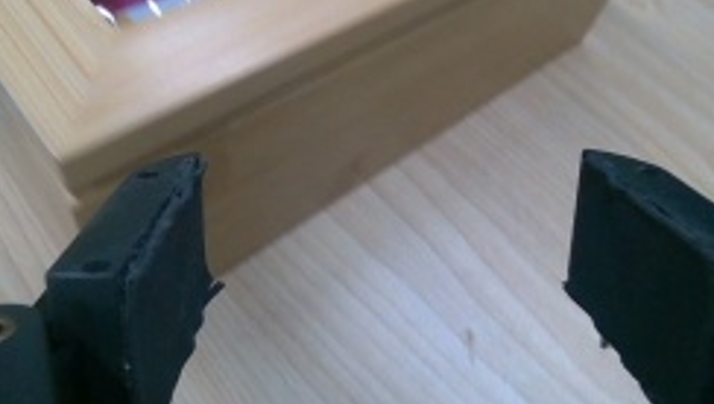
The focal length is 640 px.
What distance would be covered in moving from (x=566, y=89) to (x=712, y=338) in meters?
0.211

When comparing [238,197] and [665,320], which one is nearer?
[665,320]

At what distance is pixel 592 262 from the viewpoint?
9.4 centimetres

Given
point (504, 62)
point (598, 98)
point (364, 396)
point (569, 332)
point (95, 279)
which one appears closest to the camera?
point (95, 279)

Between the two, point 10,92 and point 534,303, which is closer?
point 10,92

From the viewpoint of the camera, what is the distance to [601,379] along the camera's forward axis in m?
0.203

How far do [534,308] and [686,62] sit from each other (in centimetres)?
15.5

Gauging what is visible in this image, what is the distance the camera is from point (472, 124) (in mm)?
248

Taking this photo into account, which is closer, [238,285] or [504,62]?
[238,285]

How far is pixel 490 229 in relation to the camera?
224 millimetres

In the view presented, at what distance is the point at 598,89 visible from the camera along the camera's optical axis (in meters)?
0.270

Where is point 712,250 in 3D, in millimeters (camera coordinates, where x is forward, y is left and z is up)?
(71, -39, -5)

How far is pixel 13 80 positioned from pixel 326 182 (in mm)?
103

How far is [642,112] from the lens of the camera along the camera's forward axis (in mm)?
268

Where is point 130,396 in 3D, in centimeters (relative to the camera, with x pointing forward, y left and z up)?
(6.8, 2.4, -2.0)

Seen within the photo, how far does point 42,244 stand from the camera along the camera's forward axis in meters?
0.191

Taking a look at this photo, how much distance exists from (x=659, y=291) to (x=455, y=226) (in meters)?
0.143

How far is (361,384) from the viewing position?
188 mm

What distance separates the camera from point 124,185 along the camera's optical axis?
0.085 meters

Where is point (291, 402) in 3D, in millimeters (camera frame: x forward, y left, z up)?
(182, 19, -56)

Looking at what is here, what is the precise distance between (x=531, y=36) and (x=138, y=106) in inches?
6.32

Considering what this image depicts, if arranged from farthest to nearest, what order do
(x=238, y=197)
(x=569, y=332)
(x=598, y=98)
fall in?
(x=598, y=98) > (x=569, y=332) > (x=238, y=197)

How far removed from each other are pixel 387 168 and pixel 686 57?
6.43 inches
